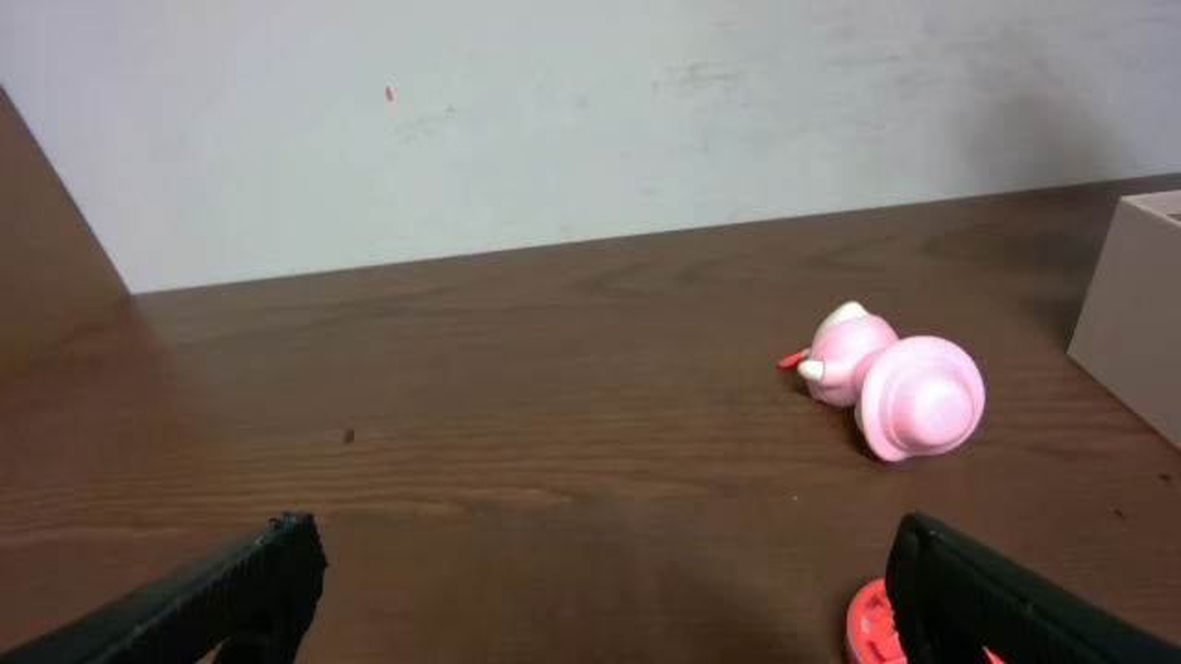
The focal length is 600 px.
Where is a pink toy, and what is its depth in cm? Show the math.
Position in the image: (912, 384)
Edges: (827, 317), (962, 440)
Apparent span = sqrt((962 - 827)**2 + (440 - 317)**2) = 183 px
Actual span ~ 9.6 cm
Depth = focal length * actual span / apparent span = 600 * 9.6 / 183 = 31.5 cm
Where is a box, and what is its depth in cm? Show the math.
Position in the image: (1126, 343)
Edges: (1124, 198), (1124, 401)
Apparent span = 401 - 198 = 203 px
Actual span ~ 11.1 cm
Depth = focal length * actual span / apparent span = 600 * 11.1 / 203 = 32.8 cm
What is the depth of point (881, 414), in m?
0.300
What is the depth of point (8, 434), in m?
0.463
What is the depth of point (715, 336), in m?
0.442
